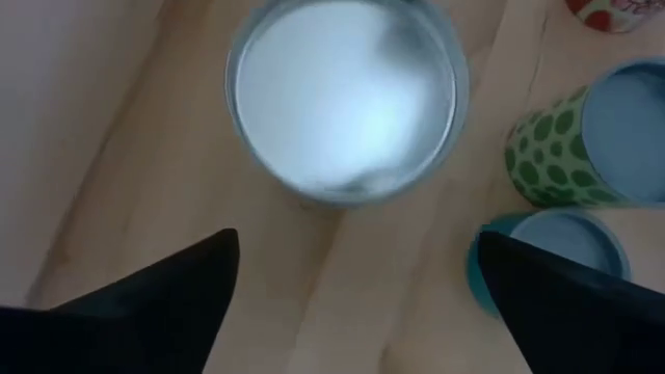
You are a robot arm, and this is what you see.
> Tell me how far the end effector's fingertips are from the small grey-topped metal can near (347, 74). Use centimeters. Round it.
5 cm
